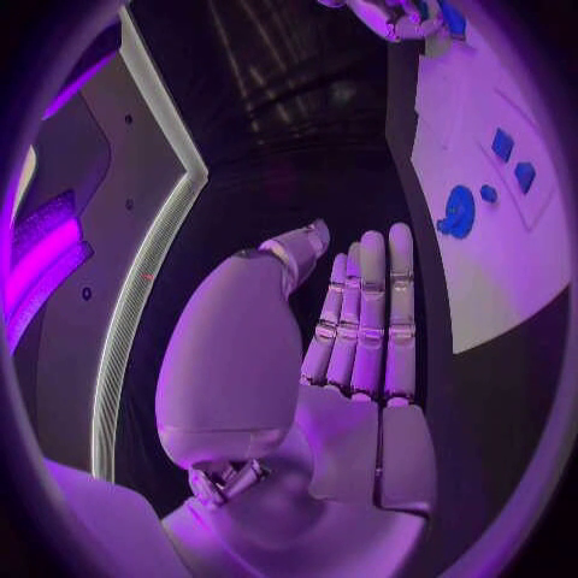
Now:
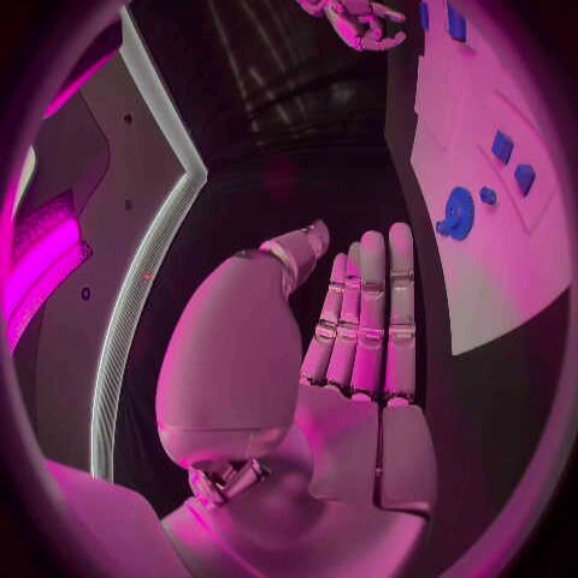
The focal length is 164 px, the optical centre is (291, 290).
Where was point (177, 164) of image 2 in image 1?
[178, 164]
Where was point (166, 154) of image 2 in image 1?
[167, 155]
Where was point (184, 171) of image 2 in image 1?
[185, 171]
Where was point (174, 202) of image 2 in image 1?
[174, 203]
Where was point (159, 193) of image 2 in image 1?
[160, 193]
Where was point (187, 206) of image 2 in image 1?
[187, 206]
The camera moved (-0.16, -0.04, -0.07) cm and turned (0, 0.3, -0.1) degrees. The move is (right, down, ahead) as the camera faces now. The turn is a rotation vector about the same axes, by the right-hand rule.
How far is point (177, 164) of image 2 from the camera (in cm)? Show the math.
Match in image 1: (178, 164)
Lens distortion: too large to triangulate
Depth by eye ≈ 140.6 cm
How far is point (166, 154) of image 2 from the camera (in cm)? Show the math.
Match in image 1: (167, 155)
Lens distortion: too large to triangulate
Depth by eye ≈ 126.9 cm
